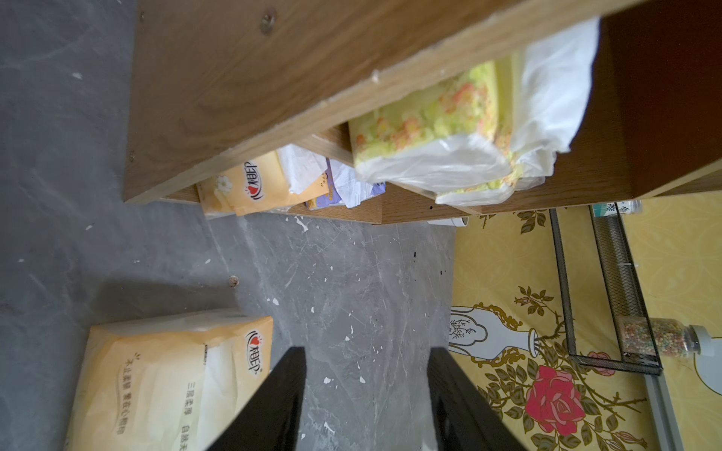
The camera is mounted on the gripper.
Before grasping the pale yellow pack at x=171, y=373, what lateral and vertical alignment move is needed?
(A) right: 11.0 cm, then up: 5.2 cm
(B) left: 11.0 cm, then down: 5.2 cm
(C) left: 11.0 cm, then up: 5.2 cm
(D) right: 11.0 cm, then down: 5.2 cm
B

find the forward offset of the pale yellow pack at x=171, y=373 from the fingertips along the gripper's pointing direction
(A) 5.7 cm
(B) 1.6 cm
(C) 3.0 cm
C

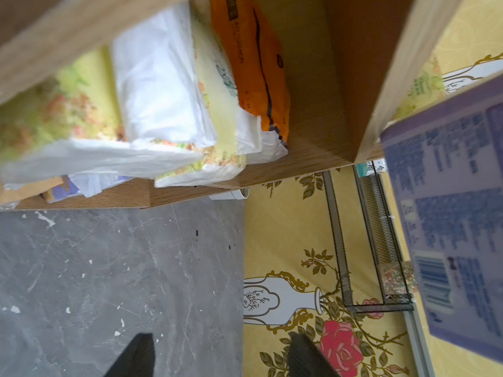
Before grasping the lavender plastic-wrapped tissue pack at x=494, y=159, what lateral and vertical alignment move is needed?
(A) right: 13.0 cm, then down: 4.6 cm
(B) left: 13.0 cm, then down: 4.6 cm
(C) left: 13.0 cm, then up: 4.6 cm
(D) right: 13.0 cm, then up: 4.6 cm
D

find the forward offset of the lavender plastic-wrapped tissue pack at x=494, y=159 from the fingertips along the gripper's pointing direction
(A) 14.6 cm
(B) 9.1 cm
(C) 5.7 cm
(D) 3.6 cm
C

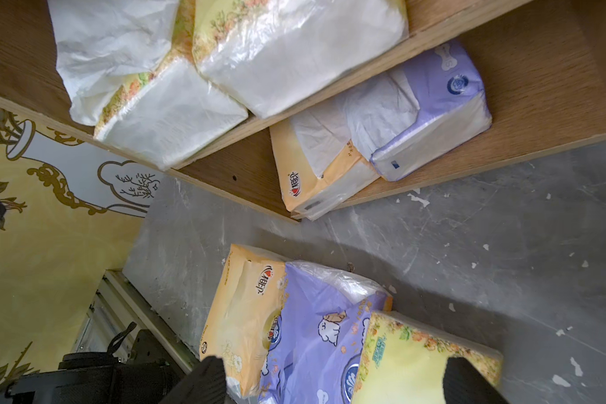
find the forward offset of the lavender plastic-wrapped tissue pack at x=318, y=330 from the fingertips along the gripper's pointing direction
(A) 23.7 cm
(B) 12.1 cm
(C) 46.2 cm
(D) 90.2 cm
B

